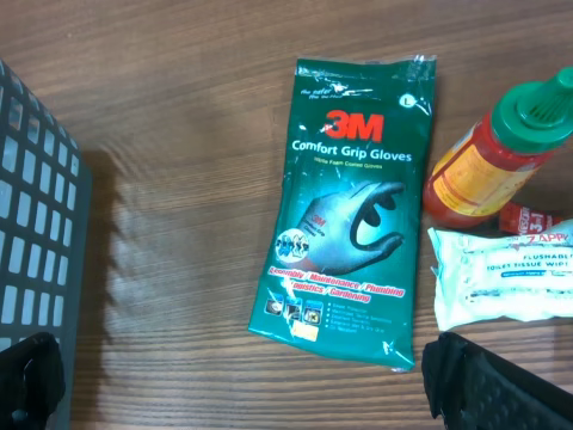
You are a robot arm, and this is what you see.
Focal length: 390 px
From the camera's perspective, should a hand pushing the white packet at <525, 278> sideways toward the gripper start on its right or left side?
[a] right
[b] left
a
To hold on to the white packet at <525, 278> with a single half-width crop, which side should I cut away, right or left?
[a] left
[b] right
a
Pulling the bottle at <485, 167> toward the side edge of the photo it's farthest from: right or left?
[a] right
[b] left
b
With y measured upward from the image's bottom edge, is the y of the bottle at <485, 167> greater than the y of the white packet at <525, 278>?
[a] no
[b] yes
b
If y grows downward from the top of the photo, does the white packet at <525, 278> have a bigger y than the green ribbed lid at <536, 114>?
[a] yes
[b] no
a
